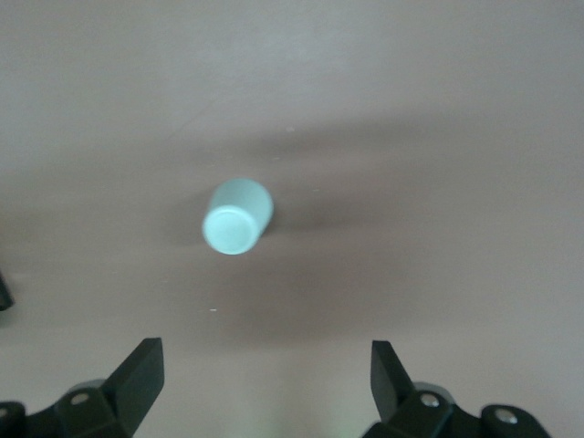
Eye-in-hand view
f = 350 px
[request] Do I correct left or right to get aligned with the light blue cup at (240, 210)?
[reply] Horizontally, the light blue cup at (240, 210) is offset from the gripper to the left.
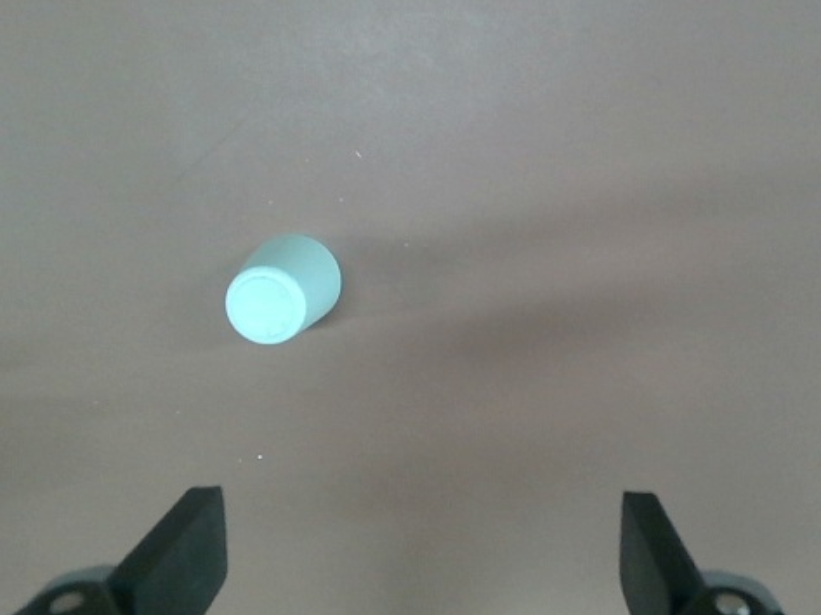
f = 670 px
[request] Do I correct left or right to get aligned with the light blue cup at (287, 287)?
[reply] Horizontally, the light blue cup at (287, 287) is offset from the gripper to the left.
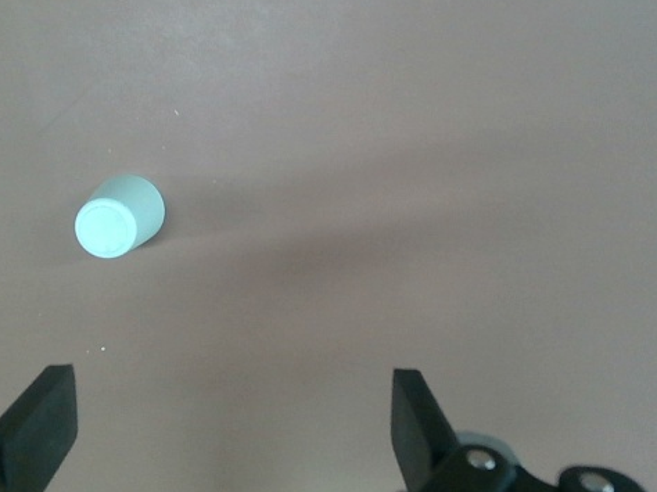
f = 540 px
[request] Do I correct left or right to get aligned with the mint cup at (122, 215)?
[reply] Horizontally, the mint cup at (122, 215) is offset from the gripper to the left.
